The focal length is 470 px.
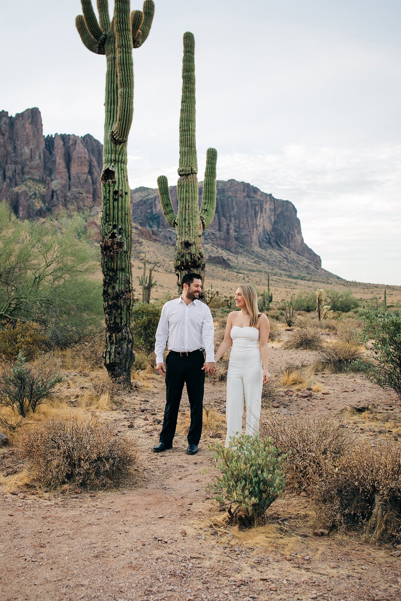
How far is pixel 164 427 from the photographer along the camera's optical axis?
19.1 feet

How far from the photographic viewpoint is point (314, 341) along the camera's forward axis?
15342 millimetres

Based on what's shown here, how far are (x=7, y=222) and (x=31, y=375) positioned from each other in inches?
319

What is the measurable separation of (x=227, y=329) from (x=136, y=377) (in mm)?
5816

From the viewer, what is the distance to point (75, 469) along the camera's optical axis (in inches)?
180

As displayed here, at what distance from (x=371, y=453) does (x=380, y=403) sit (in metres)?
4.20

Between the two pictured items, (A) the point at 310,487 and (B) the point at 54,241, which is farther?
(B) the point at 54,241

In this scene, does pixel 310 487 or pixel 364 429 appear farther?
pixel 364 429

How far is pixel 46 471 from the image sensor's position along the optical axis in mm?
4521

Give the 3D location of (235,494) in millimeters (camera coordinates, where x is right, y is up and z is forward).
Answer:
(260, -1460, 3564)

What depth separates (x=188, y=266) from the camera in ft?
32.1

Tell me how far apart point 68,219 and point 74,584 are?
16517 mm

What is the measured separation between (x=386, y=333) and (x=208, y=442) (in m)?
3.04

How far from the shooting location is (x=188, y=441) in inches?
232

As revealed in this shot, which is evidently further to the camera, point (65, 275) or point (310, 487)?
point (65, 275)

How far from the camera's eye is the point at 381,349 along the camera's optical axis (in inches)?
268

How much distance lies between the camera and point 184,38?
34.6 feet

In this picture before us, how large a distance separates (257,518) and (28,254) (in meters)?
11.8

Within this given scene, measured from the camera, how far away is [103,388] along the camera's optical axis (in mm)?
8642

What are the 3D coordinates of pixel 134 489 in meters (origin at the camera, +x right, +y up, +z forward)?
(-0.63, -1.83, 4.55)

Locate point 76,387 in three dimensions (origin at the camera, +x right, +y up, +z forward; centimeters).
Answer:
(-241, -169, 910)

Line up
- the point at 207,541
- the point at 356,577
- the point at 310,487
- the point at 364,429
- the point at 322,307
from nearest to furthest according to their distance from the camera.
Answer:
1. the point at 356,577
2. the point at 207,541
3. the point at 310,487
4. the point at 364,429
5. the point at 322,307

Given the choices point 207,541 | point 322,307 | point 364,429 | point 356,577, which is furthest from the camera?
point 322,307
